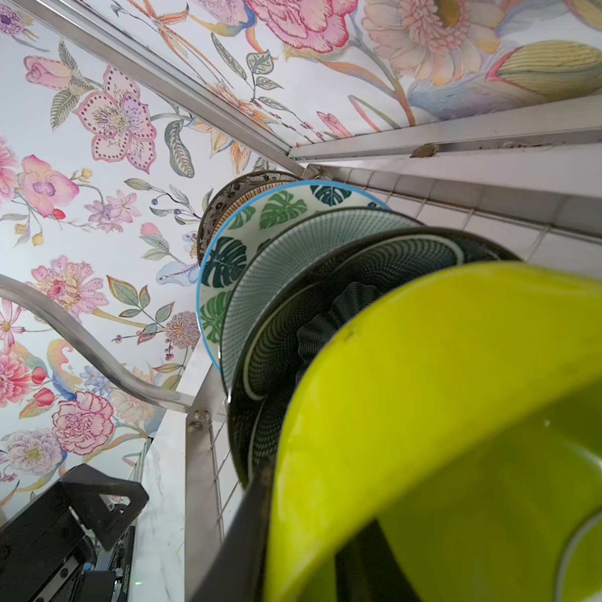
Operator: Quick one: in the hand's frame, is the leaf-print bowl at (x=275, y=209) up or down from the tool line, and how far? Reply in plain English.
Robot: The up/down offset of the leaf-print bowl at (x=275, y=209) from the tool axis, in gripper coordinates, is 4.7 centimetres up.
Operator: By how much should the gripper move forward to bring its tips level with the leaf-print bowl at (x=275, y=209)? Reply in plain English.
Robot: The forward offset of the leaf-print bowl at (x=275, y=209) from the gripper's fingertips along the tool axis is 9.8 centimetres.
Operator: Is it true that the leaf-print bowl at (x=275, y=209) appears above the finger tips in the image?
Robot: Yes.
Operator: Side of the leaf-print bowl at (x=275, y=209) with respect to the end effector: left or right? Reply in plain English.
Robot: Compared with the jaws, the leaf-print bowl at (x=275, y=209) is off to the left.
